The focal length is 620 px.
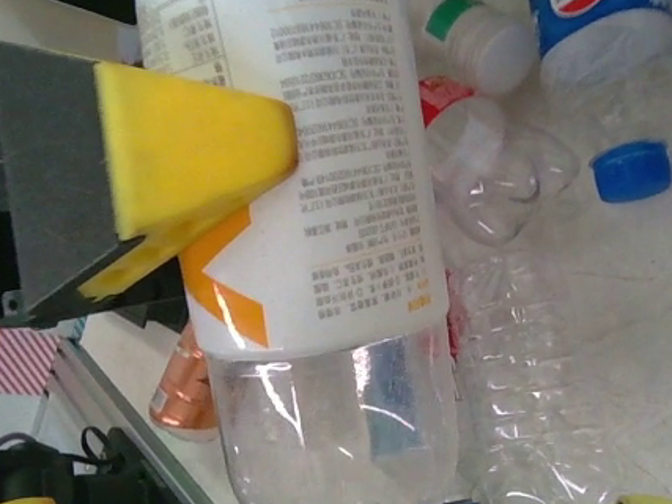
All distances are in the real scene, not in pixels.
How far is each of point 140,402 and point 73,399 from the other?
16.9 cm

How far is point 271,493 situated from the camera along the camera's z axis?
14.7cm

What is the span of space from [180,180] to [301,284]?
0.108 feet

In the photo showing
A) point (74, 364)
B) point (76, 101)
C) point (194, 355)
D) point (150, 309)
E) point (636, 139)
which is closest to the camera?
point (76, 101)

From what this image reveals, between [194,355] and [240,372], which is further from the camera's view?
[194,355]

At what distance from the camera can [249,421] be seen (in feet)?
0.478

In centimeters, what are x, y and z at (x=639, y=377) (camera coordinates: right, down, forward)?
(13.6, 5.6, 27.5)

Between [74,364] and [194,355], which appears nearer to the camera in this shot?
[194,355]

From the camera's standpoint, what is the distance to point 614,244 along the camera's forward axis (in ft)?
0.977

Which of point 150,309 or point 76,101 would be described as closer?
point 76,101

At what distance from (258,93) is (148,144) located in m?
0.026

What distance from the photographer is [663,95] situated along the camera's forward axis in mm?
299

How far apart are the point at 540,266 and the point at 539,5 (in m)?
0.124

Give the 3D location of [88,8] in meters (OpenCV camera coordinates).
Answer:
(-0.072, -0.070, 0.182)

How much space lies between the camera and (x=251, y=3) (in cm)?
13.2

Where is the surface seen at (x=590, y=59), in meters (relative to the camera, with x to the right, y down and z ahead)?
(0.110, -0.083, 0.274)

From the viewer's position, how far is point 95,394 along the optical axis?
671 millimetres

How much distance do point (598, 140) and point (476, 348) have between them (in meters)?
0.126

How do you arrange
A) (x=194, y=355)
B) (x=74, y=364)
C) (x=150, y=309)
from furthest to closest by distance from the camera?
(x=74, y=364)
(x=150, y=309)
(x=194, y=355)

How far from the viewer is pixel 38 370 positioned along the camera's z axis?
0.774m

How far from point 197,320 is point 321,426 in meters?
0.039

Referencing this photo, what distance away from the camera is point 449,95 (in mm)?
325

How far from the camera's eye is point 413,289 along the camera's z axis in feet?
0.460
